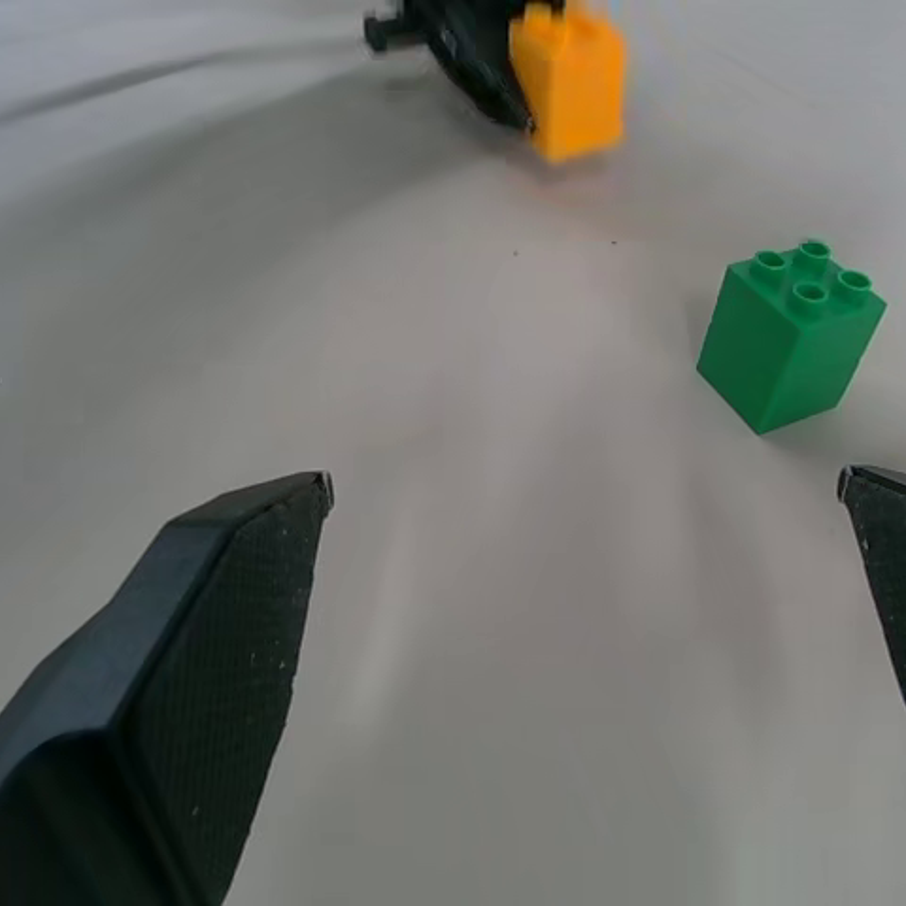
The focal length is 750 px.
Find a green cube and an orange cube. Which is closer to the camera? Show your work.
Green cube: pixel (795, 316), depth ~ 19.9 cm
Orange cube: pixel (569, 55), depth ~ 25.6 cm
Depths: 19.9 < 25.6
Closer: green cube
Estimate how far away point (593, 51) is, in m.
0.26
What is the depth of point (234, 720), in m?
0.07
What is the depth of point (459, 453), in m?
0.20
